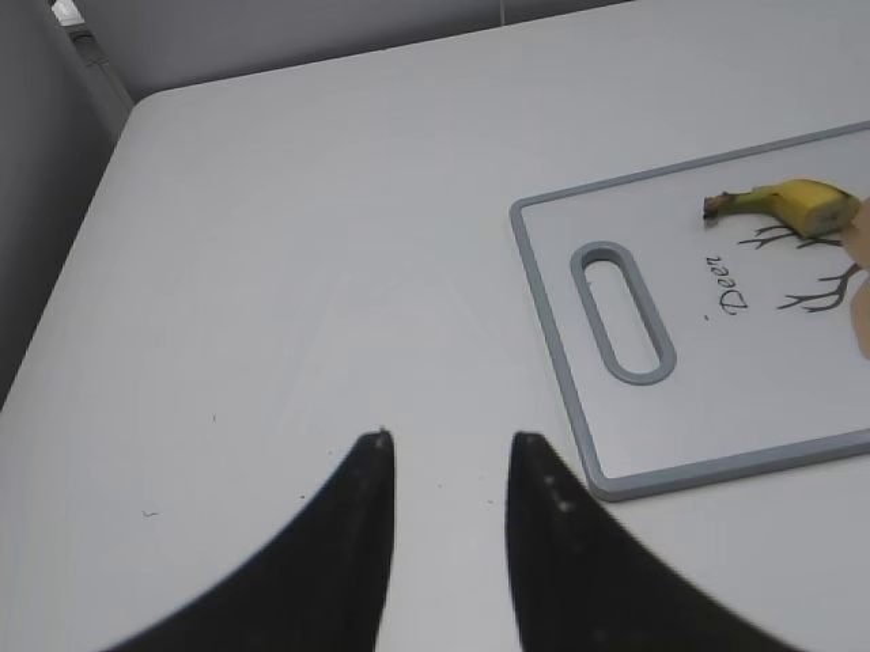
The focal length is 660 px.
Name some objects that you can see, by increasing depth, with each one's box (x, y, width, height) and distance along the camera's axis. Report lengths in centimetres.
1. white cutting board: [511, 124, 359, 376]; 36.4 cm
2. yellow banana: [704, 179, 158, 59]; 39.8 cm

